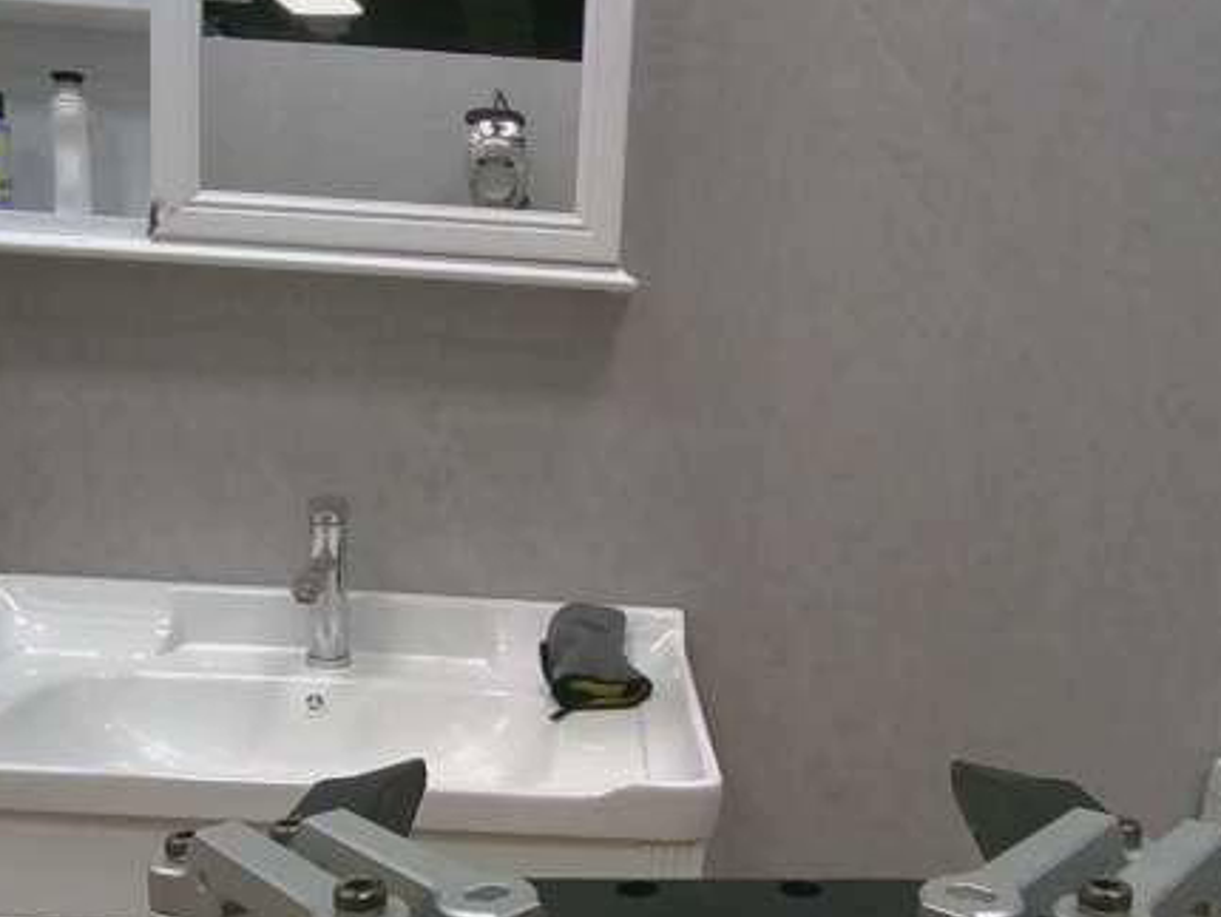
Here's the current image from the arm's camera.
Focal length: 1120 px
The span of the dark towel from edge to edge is 9.5 centimeters.
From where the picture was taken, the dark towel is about 114.1 centimeters away.
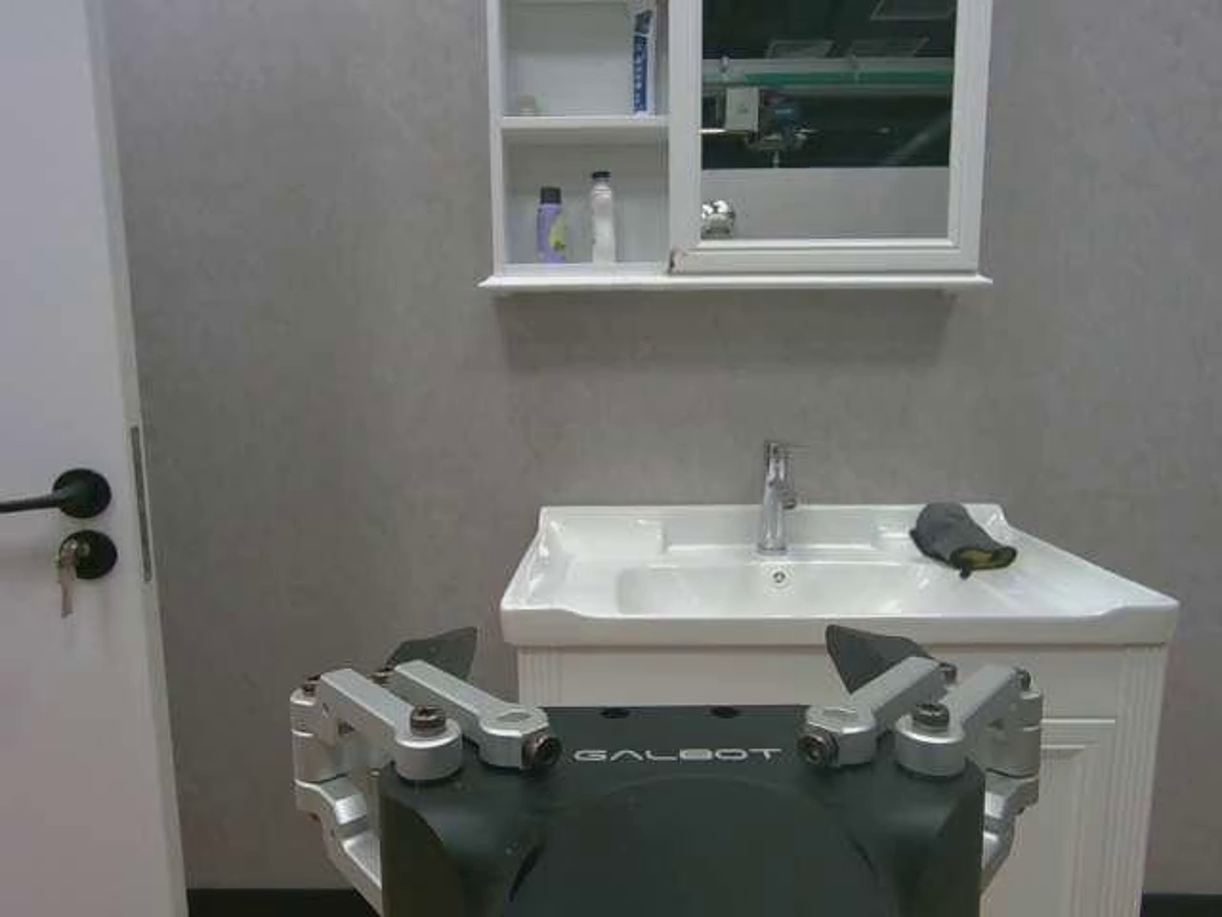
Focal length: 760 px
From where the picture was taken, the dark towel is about 114.2 centimeters away.
